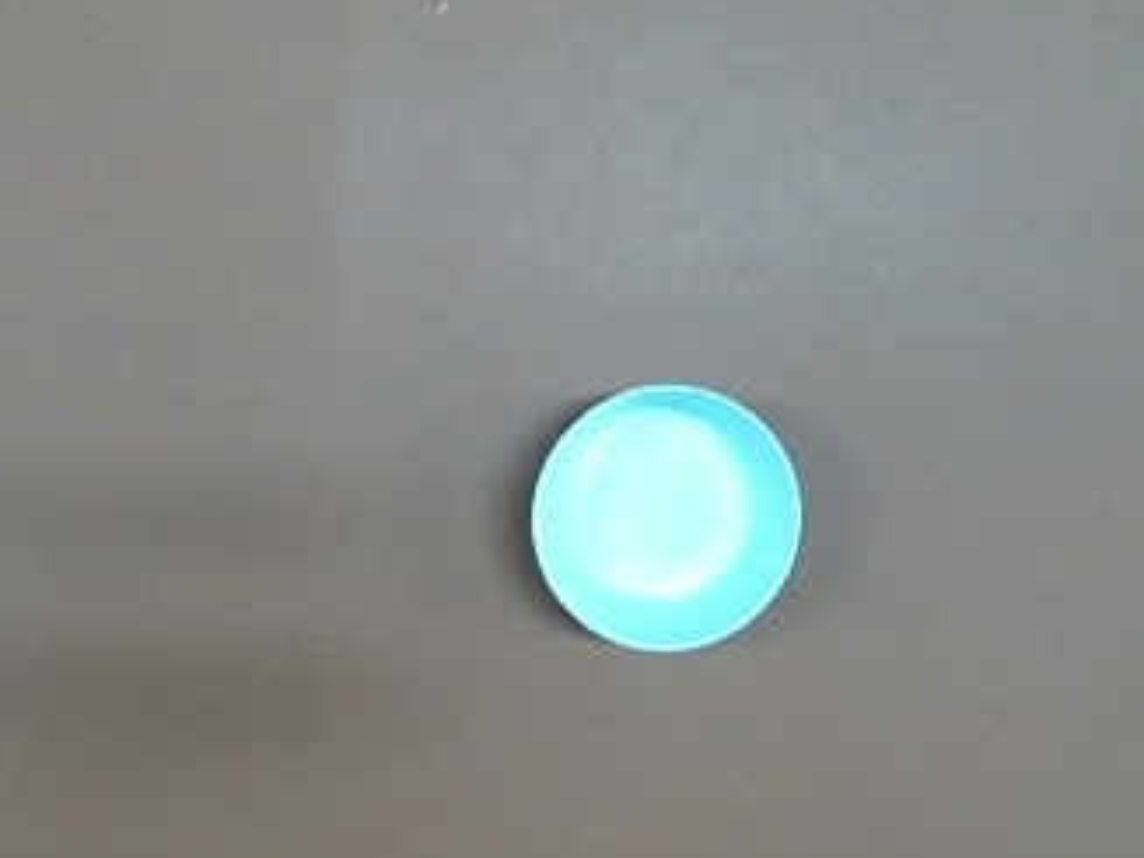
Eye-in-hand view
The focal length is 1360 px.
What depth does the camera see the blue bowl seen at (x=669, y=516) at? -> It's 0.640 meters away.
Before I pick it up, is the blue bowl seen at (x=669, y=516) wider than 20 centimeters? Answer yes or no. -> no
